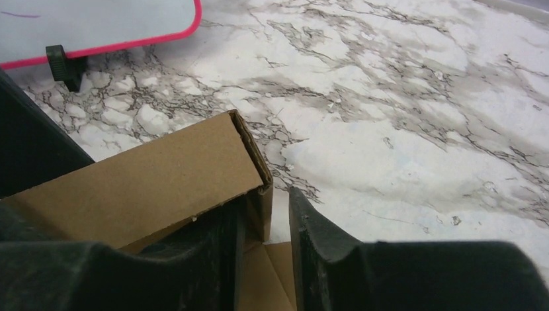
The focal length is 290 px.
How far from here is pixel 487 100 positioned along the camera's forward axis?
0.269 metres

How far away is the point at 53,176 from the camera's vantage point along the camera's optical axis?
0.112 m

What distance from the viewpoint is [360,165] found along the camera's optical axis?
0.237 meters

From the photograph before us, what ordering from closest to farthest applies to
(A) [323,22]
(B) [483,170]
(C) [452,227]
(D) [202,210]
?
(D) [202,210] < (C) [452,227] < (B) [483,170] < (A) [323,22]

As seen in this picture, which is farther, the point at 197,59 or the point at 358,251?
the point at 197,59

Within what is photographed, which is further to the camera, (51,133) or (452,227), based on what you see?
(452,227)

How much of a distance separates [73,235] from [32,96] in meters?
0.273

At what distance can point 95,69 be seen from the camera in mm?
295

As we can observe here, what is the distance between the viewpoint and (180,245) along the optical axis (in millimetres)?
74

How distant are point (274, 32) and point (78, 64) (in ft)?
0.667

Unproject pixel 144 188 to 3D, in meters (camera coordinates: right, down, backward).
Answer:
(-0.042, 0.011, -0.092)

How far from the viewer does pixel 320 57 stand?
29.9 centimetres

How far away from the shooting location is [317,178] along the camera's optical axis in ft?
0.763

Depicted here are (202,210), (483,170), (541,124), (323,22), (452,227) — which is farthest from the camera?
(323,22)

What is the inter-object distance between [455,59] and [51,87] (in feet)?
1.350

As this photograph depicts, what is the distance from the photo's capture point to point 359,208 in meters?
0.220

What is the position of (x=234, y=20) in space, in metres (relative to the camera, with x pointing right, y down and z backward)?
(-0.046, -0.156, -0.330)

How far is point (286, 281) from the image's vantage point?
19.4cm

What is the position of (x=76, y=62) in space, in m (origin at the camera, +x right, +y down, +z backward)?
(-0.194, -0.091, -0.281)

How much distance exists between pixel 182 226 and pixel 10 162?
0.236ft

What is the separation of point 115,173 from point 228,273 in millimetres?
50

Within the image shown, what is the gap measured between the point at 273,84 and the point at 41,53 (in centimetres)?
21.5

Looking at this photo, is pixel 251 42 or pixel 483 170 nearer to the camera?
pixel 483 170
